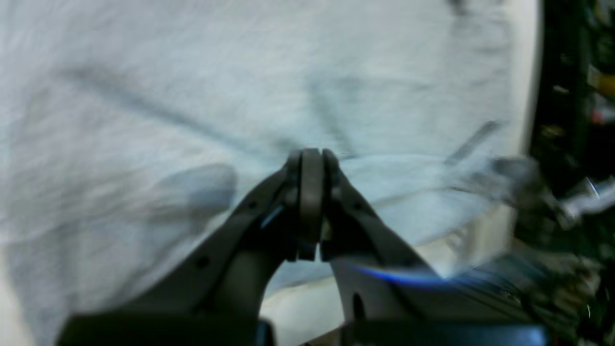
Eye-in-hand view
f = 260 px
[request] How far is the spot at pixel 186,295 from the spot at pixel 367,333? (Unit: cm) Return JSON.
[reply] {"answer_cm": 3.7}
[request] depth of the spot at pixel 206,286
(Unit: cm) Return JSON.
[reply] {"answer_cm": 5.6}
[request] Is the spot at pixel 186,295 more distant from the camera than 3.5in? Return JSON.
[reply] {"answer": false}
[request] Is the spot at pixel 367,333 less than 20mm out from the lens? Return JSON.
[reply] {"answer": false}
